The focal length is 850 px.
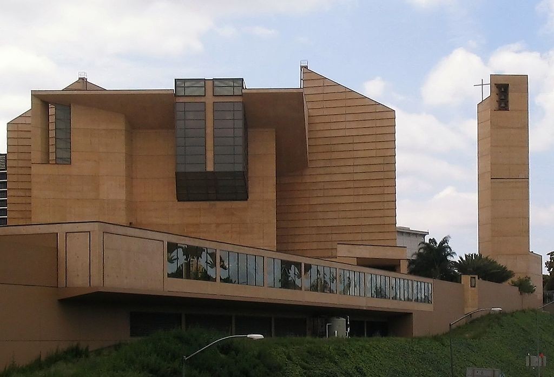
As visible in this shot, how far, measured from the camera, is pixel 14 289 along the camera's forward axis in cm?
3547

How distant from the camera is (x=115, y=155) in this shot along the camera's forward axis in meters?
72.4

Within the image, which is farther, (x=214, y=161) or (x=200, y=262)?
(x=214, y=161)

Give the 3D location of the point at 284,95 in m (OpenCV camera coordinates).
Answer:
(0.64, -7.55, 69.31)

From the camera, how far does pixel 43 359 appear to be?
3691 centimetres

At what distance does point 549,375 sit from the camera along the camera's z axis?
69.9 m

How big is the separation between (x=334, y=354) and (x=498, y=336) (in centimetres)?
3319

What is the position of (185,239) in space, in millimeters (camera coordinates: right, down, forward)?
(-4823, 2703, 44906)

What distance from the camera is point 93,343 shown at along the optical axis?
40625mm

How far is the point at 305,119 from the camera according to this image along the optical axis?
248ft

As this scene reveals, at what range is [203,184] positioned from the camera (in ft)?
237

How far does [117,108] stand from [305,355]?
3255cm

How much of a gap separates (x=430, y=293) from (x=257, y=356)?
38.3 m

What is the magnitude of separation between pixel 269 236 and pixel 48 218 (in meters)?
18.5

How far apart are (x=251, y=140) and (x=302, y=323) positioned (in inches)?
778

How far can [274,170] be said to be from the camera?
74938mm

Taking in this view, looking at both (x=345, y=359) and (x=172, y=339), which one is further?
(x=345, y=359)

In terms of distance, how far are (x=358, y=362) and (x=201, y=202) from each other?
90.8 ft

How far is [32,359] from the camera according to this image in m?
36.2

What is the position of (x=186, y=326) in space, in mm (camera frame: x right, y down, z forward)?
(-5137, 7852, 48406)

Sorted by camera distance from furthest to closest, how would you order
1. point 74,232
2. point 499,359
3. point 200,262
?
point 499,359 > point 200,262 > point 74,232

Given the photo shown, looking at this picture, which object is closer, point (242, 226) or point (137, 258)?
point (137, 258)

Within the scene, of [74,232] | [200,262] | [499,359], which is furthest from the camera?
[499,359]
